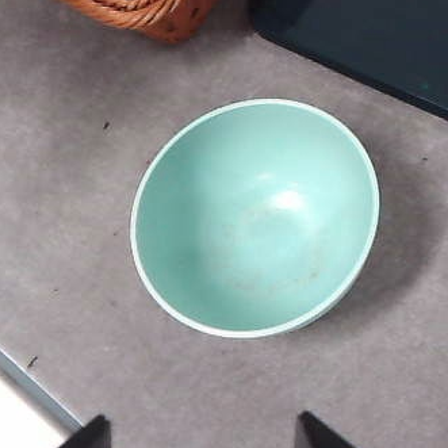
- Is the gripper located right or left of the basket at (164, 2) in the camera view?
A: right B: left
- A
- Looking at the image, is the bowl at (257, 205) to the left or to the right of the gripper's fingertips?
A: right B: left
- A
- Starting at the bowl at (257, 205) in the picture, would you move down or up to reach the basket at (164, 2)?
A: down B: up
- B
